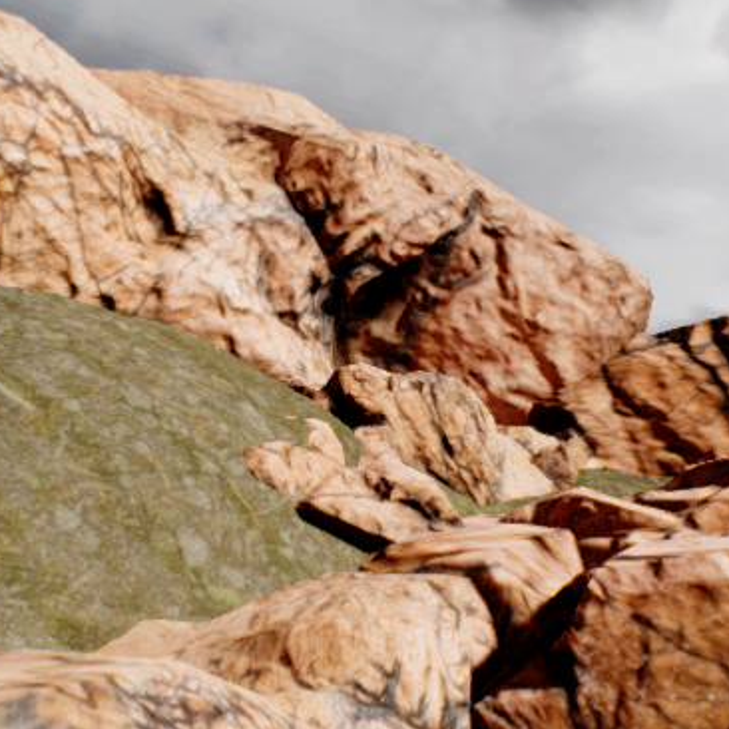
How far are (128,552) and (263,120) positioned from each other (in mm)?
34902

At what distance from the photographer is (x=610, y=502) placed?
20452 mm

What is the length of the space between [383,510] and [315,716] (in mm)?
10429

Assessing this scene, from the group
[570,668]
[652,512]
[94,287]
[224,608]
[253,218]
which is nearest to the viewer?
[570,668]

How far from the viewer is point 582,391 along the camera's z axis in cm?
4108

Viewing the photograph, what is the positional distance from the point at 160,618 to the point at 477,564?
7812 millimetres

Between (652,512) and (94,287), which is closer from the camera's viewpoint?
(652,512)

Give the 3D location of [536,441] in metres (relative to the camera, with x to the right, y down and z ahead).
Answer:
(9.43, 4.08, 35.50)

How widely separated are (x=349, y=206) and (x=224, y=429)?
20.4m

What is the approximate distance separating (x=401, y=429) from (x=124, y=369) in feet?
39.7

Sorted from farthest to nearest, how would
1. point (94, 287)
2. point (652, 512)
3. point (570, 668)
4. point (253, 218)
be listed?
point (253, 218) > point (94, 287) > point (652, 512) > point (570, 668)

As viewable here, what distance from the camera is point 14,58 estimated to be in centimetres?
2580

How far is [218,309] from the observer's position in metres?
32.0

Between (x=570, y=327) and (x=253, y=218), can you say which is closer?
(x=253, y=218)

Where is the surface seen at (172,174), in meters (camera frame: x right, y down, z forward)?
(-10.29, -10.25, 33.29)

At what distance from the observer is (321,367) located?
3613cm

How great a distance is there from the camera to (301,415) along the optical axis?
86.9 ft

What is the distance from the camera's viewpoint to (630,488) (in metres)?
32.9

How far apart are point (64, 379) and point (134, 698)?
53.6 ft

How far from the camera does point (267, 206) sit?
37.6 metres

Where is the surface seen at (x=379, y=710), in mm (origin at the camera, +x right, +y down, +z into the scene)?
(246, 5789, 11234)

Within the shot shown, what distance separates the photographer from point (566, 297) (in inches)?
1696

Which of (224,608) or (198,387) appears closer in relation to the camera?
(224,608)
